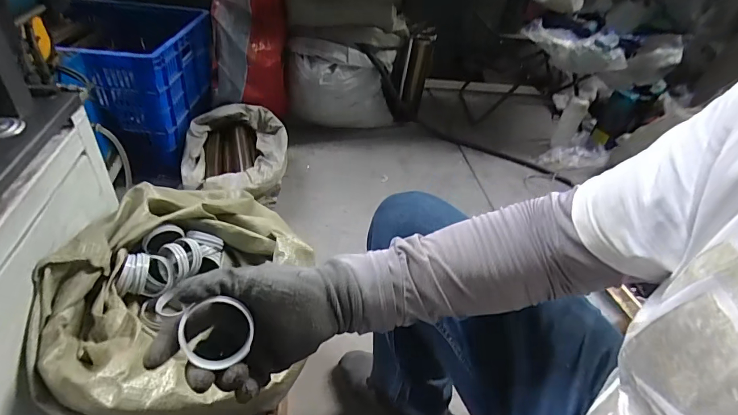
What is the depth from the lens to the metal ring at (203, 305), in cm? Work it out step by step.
Opposite edges: (177, 333), (254, 333)
Physical size across the line of sight ~ 6.3 cm
Apparent size = 254 - 177 = 77 px
Focal length ~ 400 px
Distance from the camera = focal length * physical size / apparent size = 400 * 6.3 / 77 = 32.7 cm
